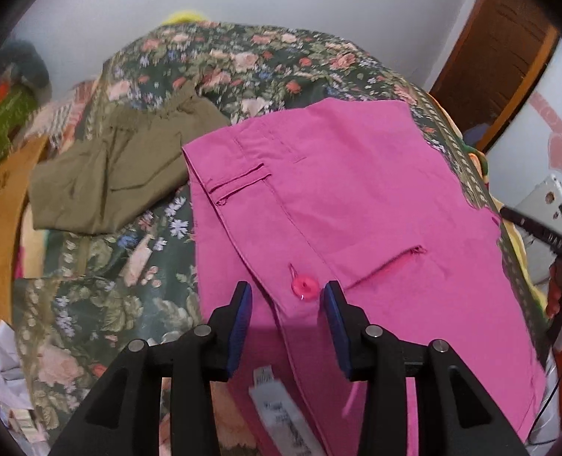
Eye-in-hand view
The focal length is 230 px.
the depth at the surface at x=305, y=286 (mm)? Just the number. 127
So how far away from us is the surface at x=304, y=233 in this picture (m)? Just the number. 0.153
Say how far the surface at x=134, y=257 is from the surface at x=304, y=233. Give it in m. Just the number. 0.149
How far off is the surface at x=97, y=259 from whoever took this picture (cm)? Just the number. 19.6
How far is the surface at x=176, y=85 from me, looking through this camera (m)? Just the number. 0.332
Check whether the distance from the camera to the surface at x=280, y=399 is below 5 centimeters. No.
